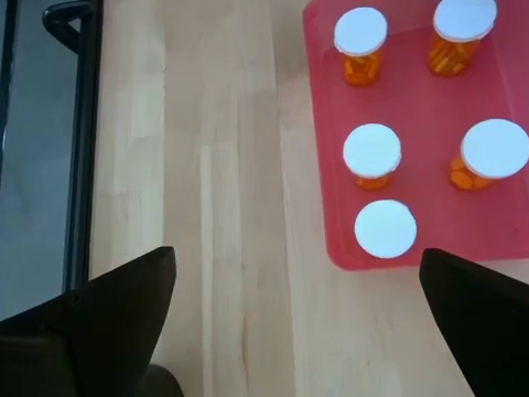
Operator: Is the white cap at column 386, row 224 less broad than 0.02 m?
Robot: No.
Operator: Is the orange pill bottle at column 362, row 25 down or up from the white cap at column 386, row 224 as it appears in the image?
Robot: Up.
Operator: Which way, right or left, should the orange pill bottle at column 362, row 25 be shifted to be centred horizontally in the image?
Robot: Left.
Operator: In this wrist photo, which way must the white cap at column 386, row 224 be shifted sideways to sit at the horizontal centre?
Robot: Left.
